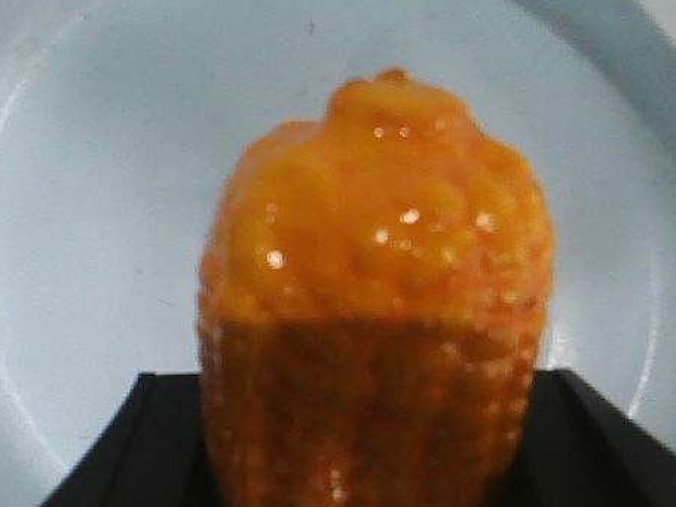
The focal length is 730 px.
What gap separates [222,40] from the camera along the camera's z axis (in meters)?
0.153

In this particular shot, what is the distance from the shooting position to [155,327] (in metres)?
0.176

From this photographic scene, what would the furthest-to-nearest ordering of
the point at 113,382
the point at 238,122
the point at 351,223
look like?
the point at 113,382
the point at 238,122
the point at 351,223

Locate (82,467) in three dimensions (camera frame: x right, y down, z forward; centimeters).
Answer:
(-3.1, 2.6, 9.1)

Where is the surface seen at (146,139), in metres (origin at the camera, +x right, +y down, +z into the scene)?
(-0.042, -0.025, 0.162)

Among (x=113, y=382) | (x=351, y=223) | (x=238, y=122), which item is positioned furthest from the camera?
(x=113, y=382)

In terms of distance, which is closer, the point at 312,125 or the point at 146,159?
the point at 312,125

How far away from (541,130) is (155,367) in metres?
0.106

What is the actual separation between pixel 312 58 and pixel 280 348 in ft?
0.284

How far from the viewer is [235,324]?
0.272 ft

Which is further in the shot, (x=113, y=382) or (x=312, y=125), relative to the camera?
(x=113, y=382)

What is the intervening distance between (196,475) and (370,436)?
2.4cm

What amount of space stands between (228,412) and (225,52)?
91 mm

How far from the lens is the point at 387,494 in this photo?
9.0 centimetres

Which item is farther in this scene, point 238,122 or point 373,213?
point 238,122

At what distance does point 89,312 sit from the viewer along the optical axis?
17.8 centimetres

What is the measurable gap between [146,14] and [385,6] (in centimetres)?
5.0

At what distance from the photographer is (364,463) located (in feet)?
0.289

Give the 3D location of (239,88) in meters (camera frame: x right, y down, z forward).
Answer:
(-0.021, -0.035, 0.156)

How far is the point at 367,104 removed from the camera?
83 millimetres

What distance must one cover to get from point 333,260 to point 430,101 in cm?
2.2

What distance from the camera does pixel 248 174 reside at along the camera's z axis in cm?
8.4

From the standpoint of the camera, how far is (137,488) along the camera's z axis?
8.7cm
